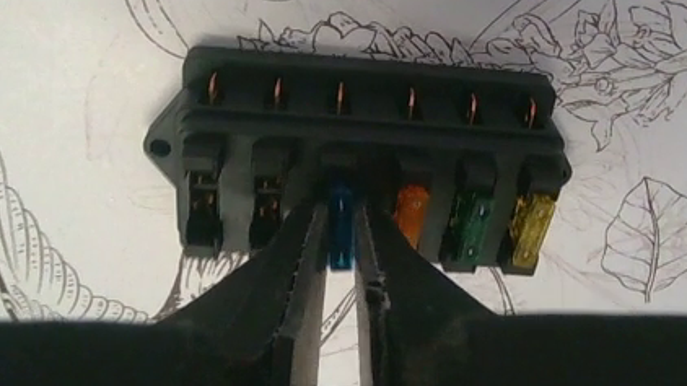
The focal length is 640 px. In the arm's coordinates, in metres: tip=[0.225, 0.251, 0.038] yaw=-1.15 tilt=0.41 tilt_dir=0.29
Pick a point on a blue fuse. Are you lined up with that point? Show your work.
Blue fuse: pixel (339, 206)
Where the gripper would land: (325, 213)
Offset right in the image ≈ 0.003 m
Offset up in the image ≈ 0.002 m
Image right, in the arm's axes = (cos(yaw), sin(yaw)) = (cos(-1.15), sin(-1.15)) = (0.408, -0.913)
Image up, in the arm's axes = (-sin(yaw), cos(yaw)) = (0.913, 0.408)
Move = offset right × image right + offset up × image up = 0.003 × (0.408, -0.913) + 0.002 × (0.913, 0.408) = (0.003, -0.002) m
Goal = tip + move = (0.225, 0.251) + (0.003, -0.002) = (0.228, 0.249) m
Length of the move = √(0.003² + (-0.002)²) = 0.004 m
Lined up (within 0.02 m)? 0.004 < 0.02, so yes
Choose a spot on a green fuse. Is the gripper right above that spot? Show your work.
Green fuse: pixel (469, 214)
Where the gripper would land: (325, 213)
Offset right in the image ≈ 0.035 m
Offset up in the image ≈ -0.003 m
Image right, in the arm's axes = (cos(yaw), sin(yaw)) = (cos(-1.15), sin(-1.15)) = (0.408, -0.913)
Image up, in the arm's axes = (-sin(yaw), cos(yaw)) = (0.913, 0.408)
Move = offset right × image right + offset up × image up = 0.035 × (0.408, -0.913) + (-0.003) × (0.913, 0.408) = (0.012, -0.033) m
Goal = tip + move = (0.225, 0.251) + (0.012, -0.033) = (0.237, 0.218) m
Length of the move = √(0.012² + (-0.033)²) = 0.035 m
Lined up (within 0.02 m)? 0.035 ≥ 0.02, so no
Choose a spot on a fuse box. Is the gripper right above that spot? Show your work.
Fuse box: pixel (455, 149)
Where the gripper would land: (325, 213)
Offset right in the image ≈ 0.031 m
Offset up in the image ≈ 0.013 m
Image right, in the arm's axes = (cos(yaw), sin(yaw)) = (cos(-1.15), sin(-1.15)) = (0.408, -0.913)
Image up, in the arm's axes = (-sin(yaw), cos(yaw)) = (0.913, 0.408)
Move = offset right × image right + offset up × image up = 0.031 × (0.408, -0.913) + 0.013 × (0.913, 0.408) = (0.025, -0.023) m
Goal = tip + move = (0.225, 0.251) + (0.025, -0.023) = (0.250, 0.228) m
Length of the move = √(0.025² + (-0.023)²) = 0.034 m
Lined up (within 0.02 m)? 0.034 ≥ 0.02, so no
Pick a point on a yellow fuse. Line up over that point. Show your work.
Yellow fuse: pixel (534, 209)
Where the gripper would land: (325, 213)
Offset right in the image ≈ 0.050 m
Offset up in the image ≈ -0.003 m
Image right, in the arm's axes = (cos(yaw), sin(yaw)) = (cos(-1.15), sin(-1.15)) = (0.408, -0.913)
Image up, in the arm's axes = (-sin(yaw), cos(yaw)) = (0.913, 0.408)
Move = offset right × image right + offset up × image up = 0.050 × (0.408, -0.913) + (-0.003) × (0.913, 0.408) = (0.018, -0.047) m
Goal = tip + move = (0.225, 0.251) + (0.018, -0.047) = (0.243, 0.204) m
Length of the move = √(0.018² + (-0.047)²) = 0.050 m
Lined up already (within 0.02 m)? 0.050 ≥ 0.02, so no
